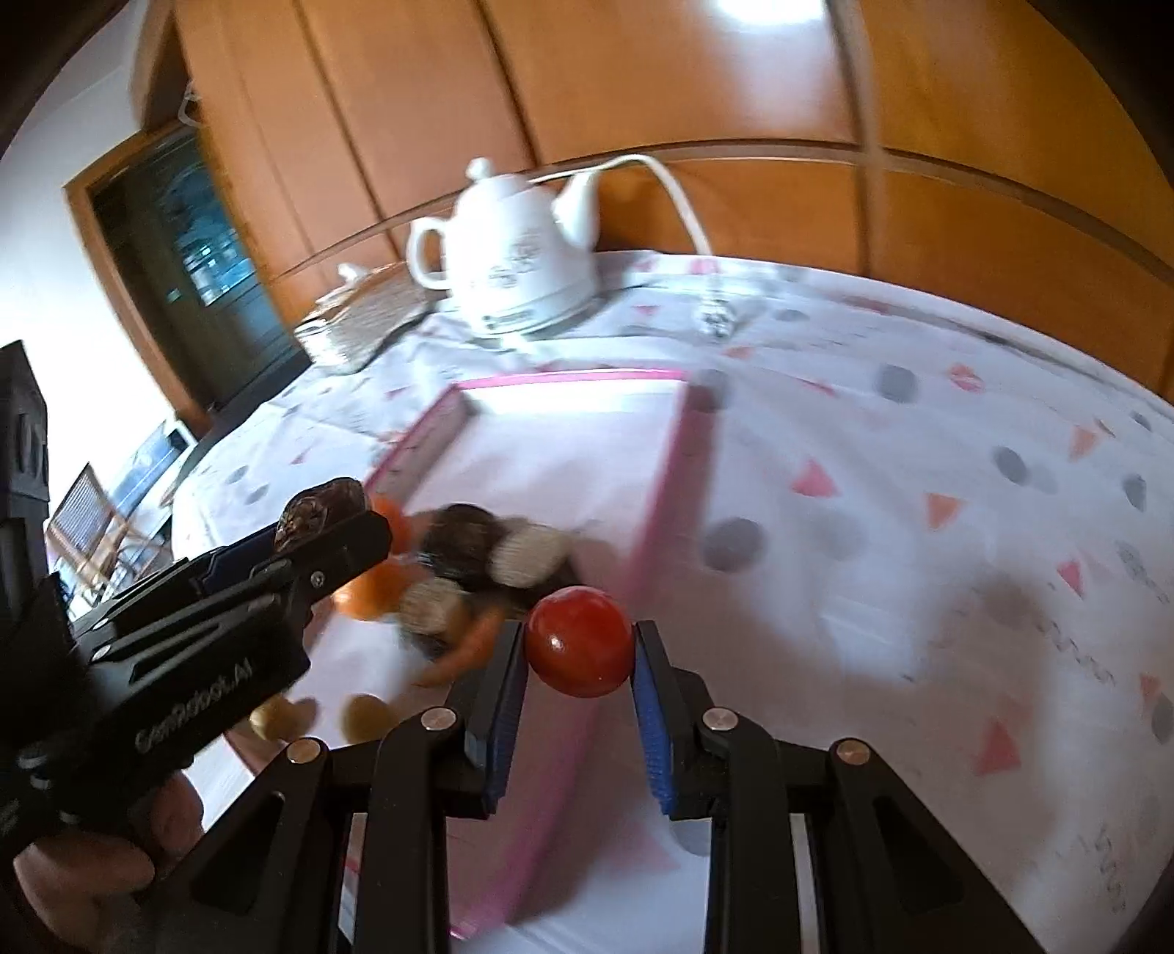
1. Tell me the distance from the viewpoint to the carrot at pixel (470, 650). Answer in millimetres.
That's 183 millimetres.
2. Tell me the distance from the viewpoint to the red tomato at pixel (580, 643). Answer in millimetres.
That's 110 millimetres.
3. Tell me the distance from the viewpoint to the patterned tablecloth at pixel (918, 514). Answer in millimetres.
That's 187 millimetres.
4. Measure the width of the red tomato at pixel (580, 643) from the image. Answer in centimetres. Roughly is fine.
Around 3 centimetres across.
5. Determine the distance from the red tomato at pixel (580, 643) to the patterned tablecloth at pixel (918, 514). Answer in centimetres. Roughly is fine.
It's about 20 centimetres.
